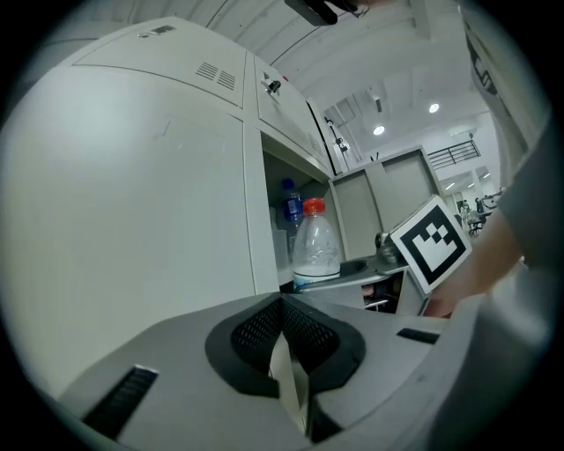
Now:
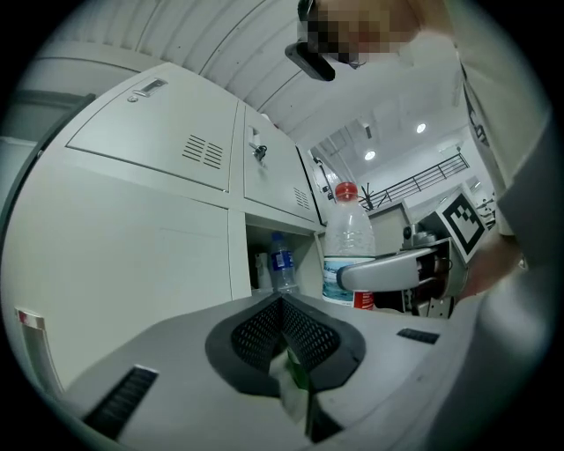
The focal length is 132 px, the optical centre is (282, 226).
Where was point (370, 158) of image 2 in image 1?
[379, 134]
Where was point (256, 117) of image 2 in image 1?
[265, 66]
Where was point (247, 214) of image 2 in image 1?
[262, 133]
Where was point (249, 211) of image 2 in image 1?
[265, 131]
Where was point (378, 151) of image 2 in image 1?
[388, 127]
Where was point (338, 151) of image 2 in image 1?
[346, 123]
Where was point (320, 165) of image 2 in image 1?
[330, 125]
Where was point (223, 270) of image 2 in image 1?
[236, 174]
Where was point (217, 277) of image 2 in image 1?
[228, 178]
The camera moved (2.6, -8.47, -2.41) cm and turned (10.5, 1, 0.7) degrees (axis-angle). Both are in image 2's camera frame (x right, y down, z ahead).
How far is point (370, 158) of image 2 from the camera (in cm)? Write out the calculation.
In image 1: (379, 134)
Lens distortion: too large to triangulate
Depth: about 441.9 cm
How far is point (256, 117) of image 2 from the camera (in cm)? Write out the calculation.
In image 1: (265, 66)
Lens distortion: too large to triangulate
Depth: about 39.1 cm
